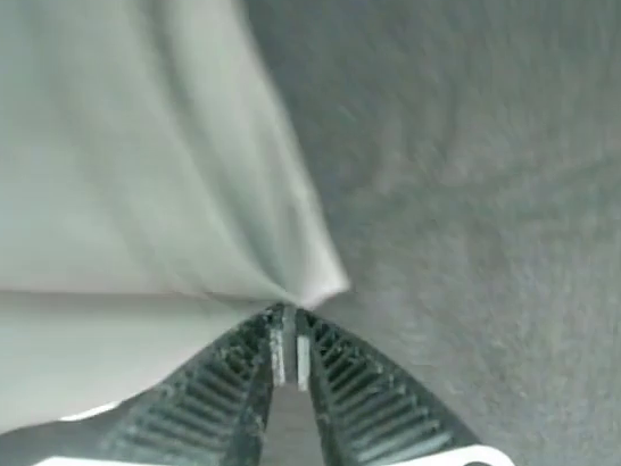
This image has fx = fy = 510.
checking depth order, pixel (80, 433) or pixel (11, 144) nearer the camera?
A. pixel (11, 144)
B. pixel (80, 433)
A
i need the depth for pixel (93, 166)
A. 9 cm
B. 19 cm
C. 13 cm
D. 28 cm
C
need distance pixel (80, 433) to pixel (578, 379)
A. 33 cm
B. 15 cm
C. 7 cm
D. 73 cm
B
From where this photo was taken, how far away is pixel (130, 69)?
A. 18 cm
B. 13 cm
B
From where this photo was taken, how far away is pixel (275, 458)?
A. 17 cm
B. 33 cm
A
